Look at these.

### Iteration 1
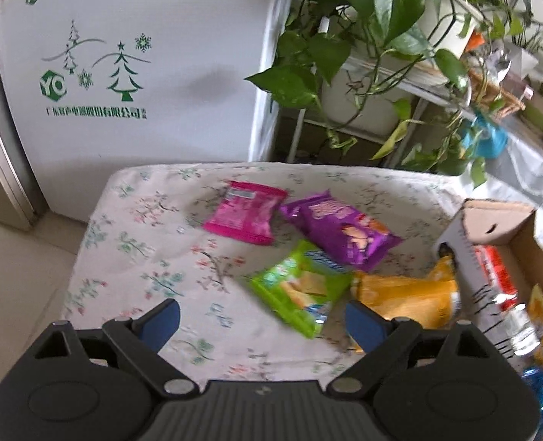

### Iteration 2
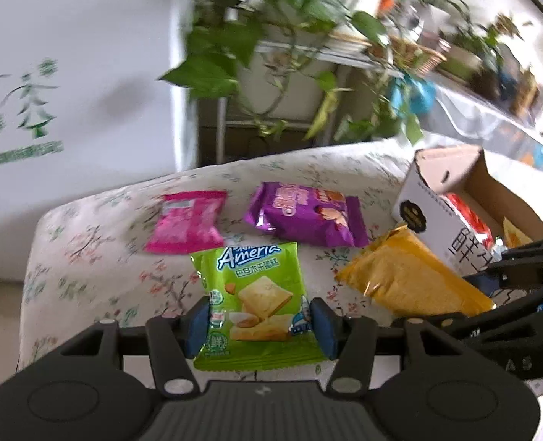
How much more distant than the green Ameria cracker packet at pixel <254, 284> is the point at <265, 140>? Roughly 66.2cm
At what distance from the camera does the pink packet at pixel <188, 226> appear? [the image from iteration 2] Roughly 25.0cm
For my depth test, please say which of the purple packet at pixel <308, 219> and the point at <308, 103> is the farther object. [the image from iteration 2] The point at <308, 103>
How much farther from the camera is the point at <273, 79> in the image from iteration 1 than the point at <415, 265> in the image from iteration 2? 10.1cm
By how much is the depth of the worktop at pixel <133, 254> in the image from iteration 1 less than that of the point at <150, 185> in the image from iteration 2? 6.6cm
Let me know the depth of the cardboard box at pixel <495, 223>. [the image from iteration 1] Roughly 29.3cm
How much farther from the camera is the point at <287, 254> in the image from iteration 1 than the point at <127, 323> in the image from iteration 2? 9.9cm
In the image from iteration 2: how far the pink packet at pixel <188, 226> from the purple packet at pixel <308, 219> Roughly 10.8cm
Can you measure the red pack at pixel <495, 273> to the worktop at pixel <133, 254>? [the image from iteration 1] Roughly 39.9cm
